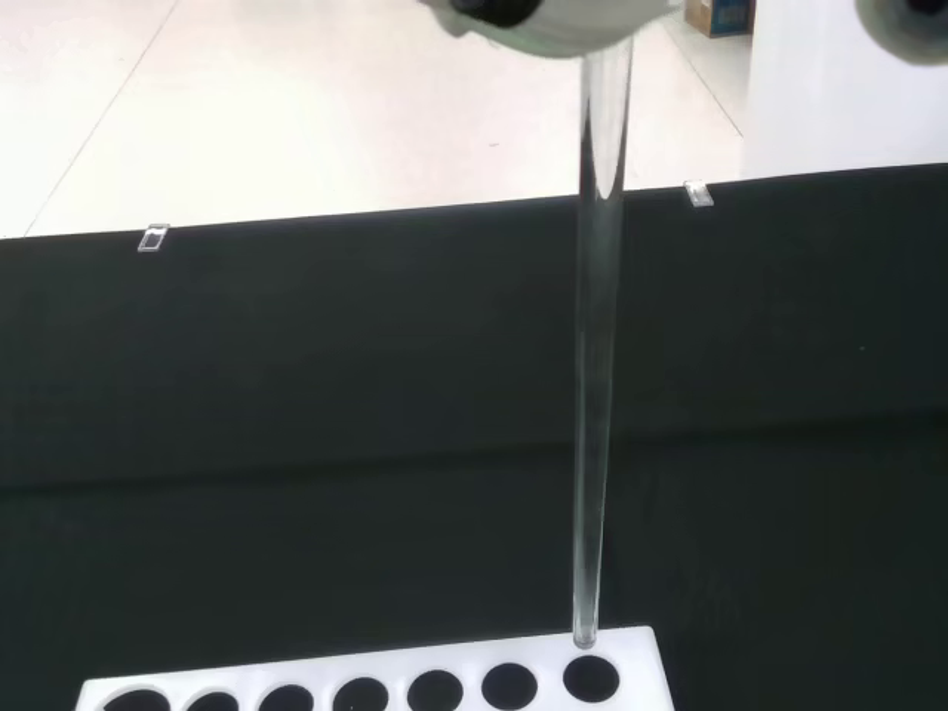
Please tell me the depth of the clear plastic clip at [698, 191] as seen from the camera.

~86.3 centimetres

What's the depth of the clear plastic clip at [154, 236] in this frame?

~85.4 centimetres

